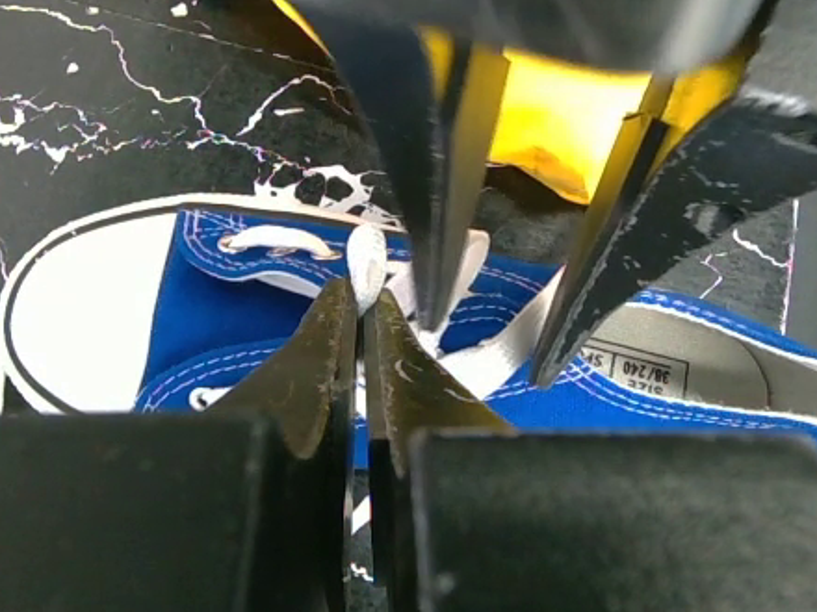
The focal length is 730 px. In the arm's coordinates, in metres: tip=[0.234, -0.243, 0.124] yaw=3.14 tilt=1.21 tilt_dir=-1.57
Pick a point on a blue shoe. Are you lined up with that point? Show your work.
Blue shoe: at (143, 306)
Going straight down, the gripper lands at: (366, 304)
Gap right in the image ≈ -0.067 m
Gap up in the image ≈ 0.014 m
Image right, in the arm's axes = (cos(yaw), sin(yaw)) = (cos(3.14), sin(3.14)) = (-1.000, 0.002)
Image up, in the arm's axes = (-sin(yaw), cos(yaw)) = (-0.002, -1.000)
Move = gap right × image right + gap up × image up = -0.067 × (-1.000, 0.002) + 0.014 × (-0.002, -1.000) = (0.067, -0.014) m
New position = tip + move = (0.234, -0.243) + (0.067, -0.014) = (0.301, -0.257) m
Length of the move = √(0.067² + (-0.014)²) = 0.068 m
Lined up (within 0.02 m)? 0.068 ≥ 0.02, so no
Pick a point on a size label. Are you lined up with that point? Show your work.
Size label: at (656, 375)
Going straight down, the gripper lands at: (366, 304)
Gap right in the image ≈ 0.095 m
Gap up in the image ≈ -0.002 m
Image right, in the arm's axes = (cos(yaw), sin(yaw)) = (cos(3.14), sin(3.14)) = (-1.000, 0.002)
Image up, in the arm's axes = (-sin(yaw), cos(yaw)) = (-0.002, -1.000)
Move = gap right × image right + gap up × image up = 0.095 × (-1.000, 0.002) + (-0.002) × (-0.002, -1.000) = (-0.095, 0.002) m
New position = tip + move = (0.234, -0.243) + (-0.095, 0.002) = (0.139, -0.241) m
Length of the move = √((-0.095)² + 0.002²) = 0.095 m
Lined up (within 0.02 m)? 0.095 ≥ 0.02, so no
